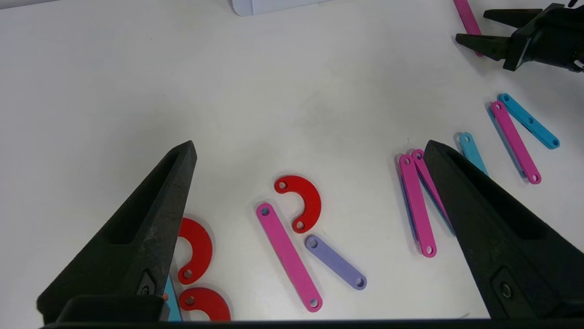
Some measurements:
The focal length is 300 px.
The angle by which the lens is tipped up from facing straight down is 17°.
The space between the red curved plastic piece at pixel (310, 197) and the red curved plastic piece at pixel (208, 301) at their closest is 10.4 centimetres.
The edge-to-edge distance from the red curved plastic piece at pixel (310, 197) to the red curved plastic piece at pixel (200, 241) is 8.9 centimetres.
